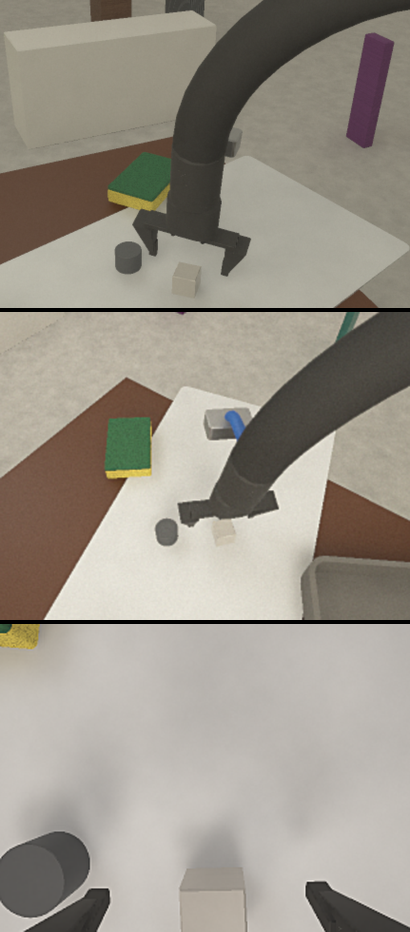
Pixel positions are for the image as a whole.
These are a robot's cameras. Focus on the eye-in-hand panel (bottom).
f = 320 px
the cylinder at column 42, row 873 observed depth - 140 mm
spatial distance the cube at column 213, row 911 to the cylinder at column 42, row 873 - 76 mm
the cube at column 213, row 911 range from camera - 134 mm
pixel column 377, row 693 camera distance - 151 mm
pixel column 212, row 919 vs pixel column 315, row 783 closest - pixel column 212, row 919
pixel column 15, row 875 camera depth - 141 mm
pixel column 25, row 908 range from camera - 142 mm
